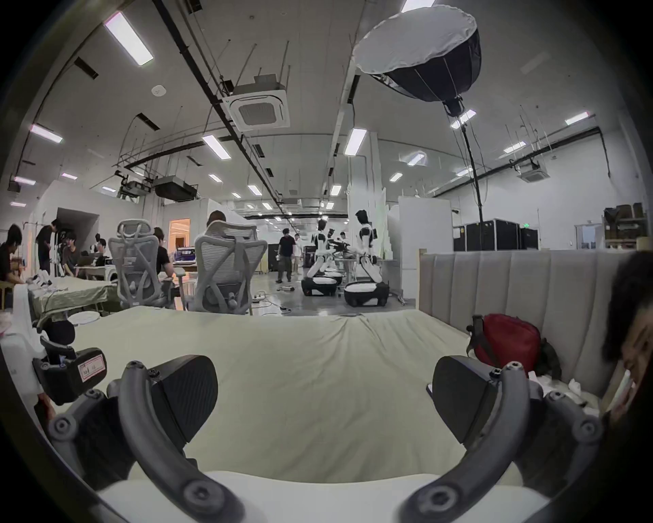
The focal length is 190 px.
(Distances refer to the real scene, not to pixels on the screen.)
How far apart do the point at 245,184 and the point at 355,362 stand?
8.104 metres

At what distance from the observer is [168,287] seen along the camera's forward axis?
1.402 m

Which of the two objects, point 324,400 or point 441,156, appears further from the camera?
point 441,156

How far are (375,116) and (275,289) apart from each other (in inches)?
216.28

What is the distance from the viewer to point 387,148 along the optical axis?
5.998 m

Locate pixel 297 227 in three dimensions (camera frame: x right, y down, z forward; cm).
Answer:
(-115.8, -131.8, 740.3)

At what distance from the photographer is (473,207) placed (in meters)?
5.527

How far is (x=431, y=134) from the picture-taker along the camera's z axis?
494.4 centimetres

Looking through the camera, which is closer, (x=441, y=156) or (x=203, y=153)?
(x=203, y=153)

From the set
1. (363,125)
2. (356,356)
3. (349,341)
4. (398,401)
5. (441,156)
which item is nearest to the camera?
(398,401)

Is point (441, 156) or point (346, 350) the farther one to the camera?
point (441, 156)

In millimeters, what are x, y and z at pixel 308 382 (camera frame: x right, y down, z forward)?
(-48, 327, 459)

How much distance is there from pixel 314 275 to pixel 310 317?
112.25 inches

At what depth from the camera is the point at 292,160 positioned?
6.796 m

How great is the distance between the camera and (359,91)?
11.526ft

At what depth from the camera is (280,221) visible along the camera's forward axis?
7701 millimetres

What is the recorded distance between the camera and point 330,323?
929mm

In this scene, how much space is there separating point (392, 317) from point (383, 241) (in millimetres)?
2743

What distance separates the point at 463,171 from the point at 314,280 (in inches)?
302.62

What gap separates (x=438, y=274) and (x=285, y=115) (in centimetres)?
334.5

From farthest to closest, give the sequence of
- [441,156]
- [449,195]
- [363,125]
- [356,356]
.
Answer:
[449,195]
[441,156]
[363,125]
[356,356]

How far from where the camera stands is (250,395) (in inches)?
14.98

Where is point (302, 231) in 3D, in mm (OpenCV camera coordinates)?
(-935, -1202, 7451)
